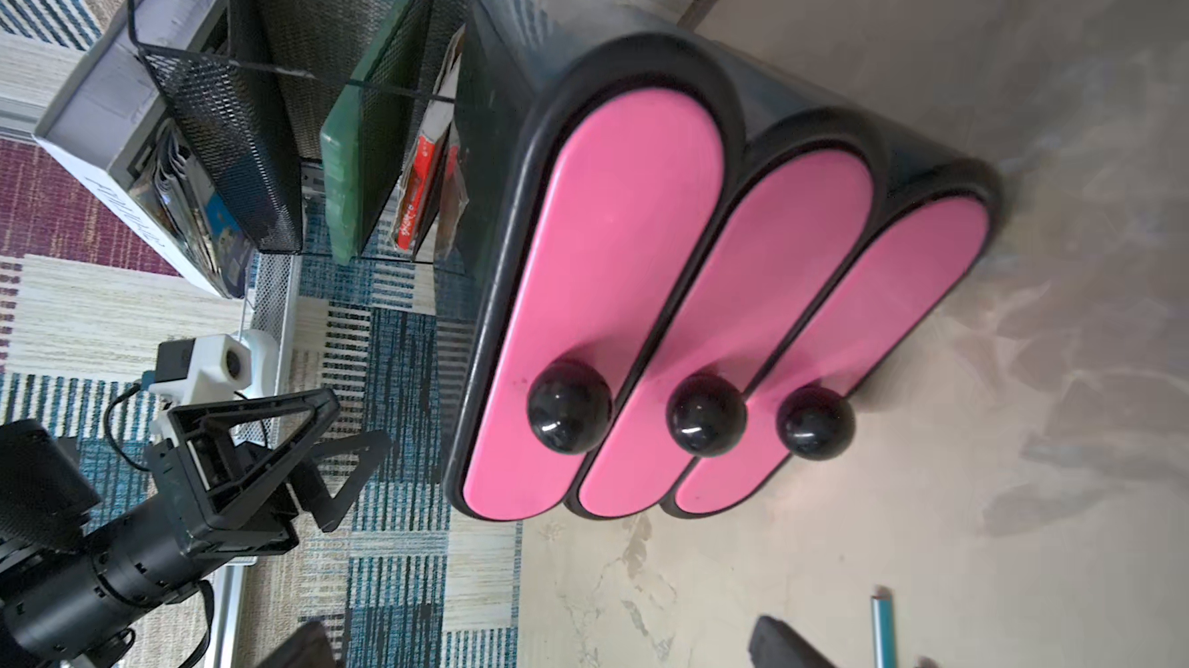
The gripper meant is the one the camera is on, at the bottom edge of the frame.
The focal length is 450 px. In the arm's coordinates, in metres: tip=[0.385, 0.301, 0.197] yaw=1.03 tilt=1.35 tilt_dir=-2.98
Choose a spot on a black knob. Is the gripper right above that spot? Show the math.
Black knob: at (706, 416)
Going straight down, the gripper lands at: (1056, 630)
Gap right in the image ≈ -0.030 m
Gap up in the image ≈ 0.068 m
Image right, in the arm's axes = (cos(yaw), sin(yaw)) = (cos(1.03), sin(1.03)) = (0.515, 0.857)
Image up, in the arm's axes = (-sin(yaw), cos(yaw)) = (-0.857, 0.515)
Move = gap right · image right + gap up · image up = -0.030 · (0.515, 0.857) + 0.068 · (-0.857, 0.515) = (-0.074, 0.009) m
Goal = tip + move = (0.385, 0.301) + (-0.074, 0.009) = (0.311, 0.310) m
Distance to move = √((-0.074)² + 0.009²) = 0.075 m
Lined up (within 0.02 m)? 0.075 ≥ 0.02, so no
